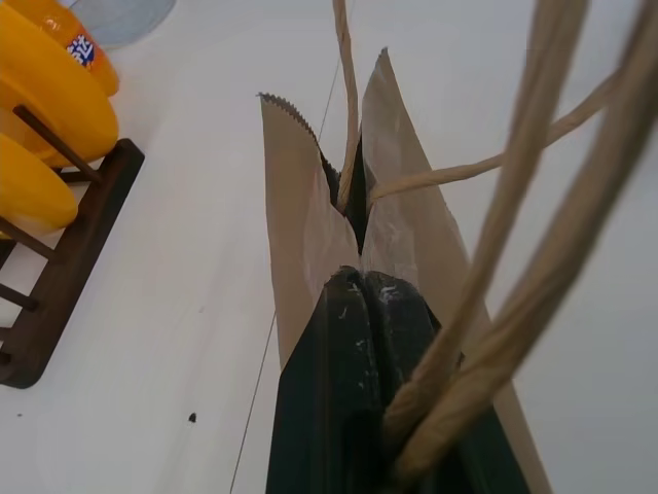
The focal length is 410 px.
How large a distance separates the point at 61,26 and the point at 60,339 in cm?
28.4

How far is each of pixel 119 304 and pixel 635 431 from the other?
29.6cm

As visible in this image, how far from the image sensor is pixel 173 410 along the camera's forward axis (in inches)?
8.94

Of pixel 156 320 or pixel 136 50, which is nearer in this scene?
pixel 156 320

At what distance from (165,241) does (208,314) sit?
78 millimetres

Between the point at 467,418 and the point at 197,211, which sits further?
the point at 197,211

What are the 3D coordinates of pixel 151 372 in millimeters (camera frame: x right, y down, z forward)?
(-107, 74, 244)

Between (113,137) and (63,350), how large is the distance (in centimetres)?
16.3

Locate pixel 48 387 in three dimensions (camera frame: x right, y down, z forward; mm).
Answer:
(-180, 89, 258)

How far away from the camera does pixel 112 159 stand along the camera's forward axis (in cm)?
33.3

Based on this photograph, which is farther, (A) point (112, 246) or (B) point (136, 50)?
(B) point (136, 50)

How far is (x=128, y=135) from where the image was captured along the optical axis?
0.379 meters

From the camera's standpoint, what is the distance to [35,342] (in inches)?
10.25

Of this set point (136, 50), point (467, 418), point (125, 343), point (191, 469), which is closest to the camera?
point (467, 418)

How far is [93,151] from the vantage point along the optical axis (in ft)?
1.043

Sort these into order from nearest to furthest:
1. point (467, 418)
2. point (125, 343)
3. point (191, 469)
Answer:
1. point (467, 418)
2. point (191, 469)
3. point (125, 343)

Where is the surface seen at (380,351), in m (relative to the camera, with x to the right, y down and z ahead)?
(0.008, 0.016, 0.065)

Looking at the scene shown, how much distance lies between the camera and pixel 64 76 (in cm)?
25.1

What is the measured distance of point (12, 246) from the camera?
0.334m

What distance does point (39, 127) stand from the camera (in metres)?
0.270

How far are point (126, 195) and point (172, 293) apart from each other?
0.117 metres

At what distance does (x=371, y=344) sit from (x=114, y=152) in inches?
13.54

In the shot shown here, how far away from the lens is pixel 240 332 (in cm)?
24.2
